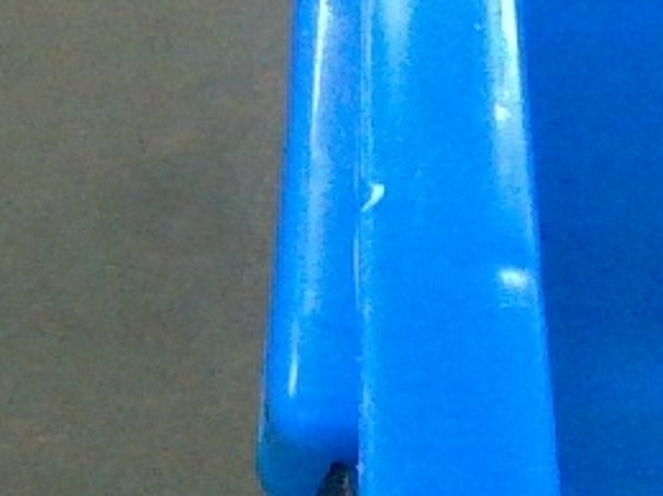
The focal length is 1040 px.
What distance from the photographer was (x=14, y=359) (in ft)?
1.56

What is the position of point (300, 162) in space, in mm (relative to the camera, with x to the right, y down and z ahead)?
(-3, -9, 110)

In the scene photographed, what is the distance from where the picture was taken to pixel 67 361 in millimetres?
476

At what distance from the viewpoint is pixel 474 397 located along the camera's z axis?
79 millimetres

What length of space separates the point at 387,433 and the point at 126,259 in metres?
0.47

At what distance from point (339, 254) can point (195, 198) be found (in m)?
0.48

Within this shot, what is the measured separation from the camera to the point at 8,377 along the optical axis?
0.47 meters

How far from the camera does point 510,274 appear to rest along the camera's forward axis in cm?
8.3

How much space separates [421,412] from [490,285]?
0.01 metres

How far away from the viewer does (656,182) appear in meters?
0.28

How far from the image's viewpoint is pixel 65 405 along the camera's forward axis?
0.46 metres

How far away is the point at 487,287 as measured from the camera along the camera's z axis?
83 millimetres

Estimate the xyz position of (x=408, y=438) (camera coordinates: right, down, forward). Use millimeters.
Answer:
(6, 14, 77)

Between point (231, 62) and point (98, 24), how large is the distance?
102mm

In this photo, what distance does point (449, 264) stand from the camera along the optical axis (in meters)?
0.08

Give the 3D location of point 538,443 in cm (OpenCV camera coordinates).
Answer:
(1.5, 1.4, 7.7)
